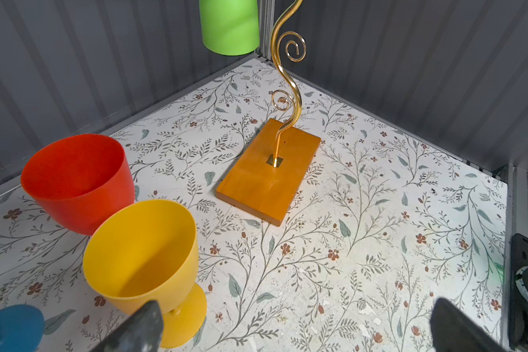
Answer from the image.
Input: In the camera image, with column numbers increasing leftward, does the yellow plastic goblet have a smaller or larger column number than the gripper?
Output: larger
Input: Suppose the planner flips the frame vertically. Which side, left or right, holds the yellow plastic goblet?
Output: left
